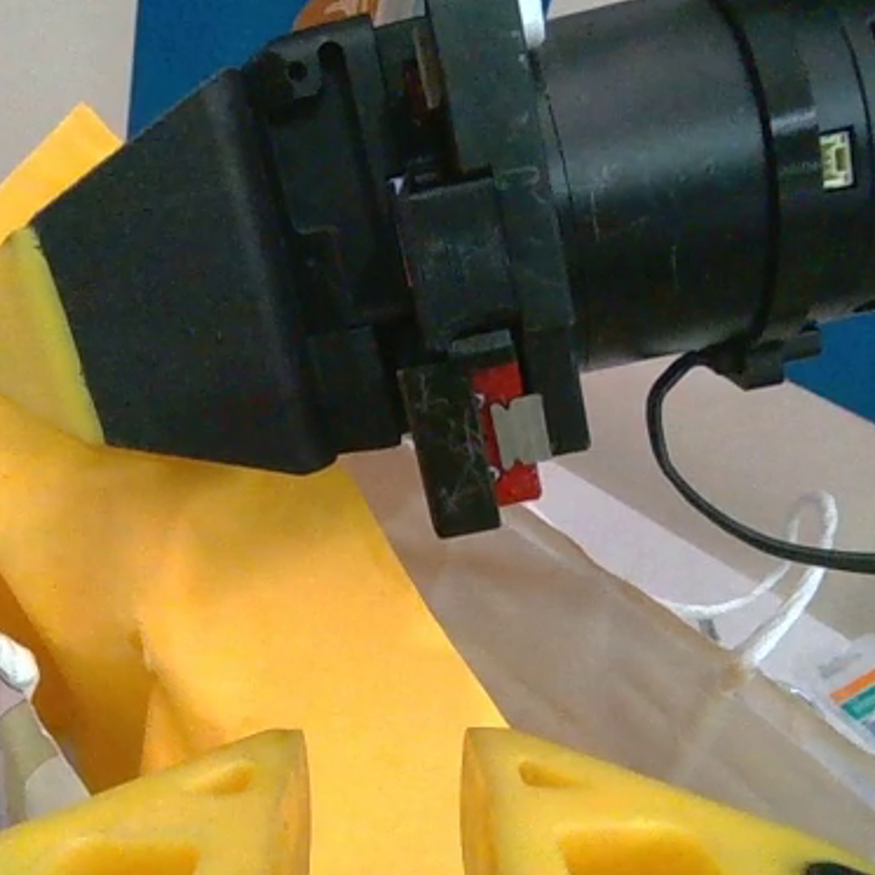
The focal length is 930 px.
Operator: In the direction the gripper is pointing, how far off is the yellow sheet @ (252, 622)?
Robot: About 65 mm.
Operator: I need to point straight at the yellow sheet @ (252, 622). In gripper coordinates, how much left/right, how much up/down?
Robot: 23 mm left and 30 mm down.
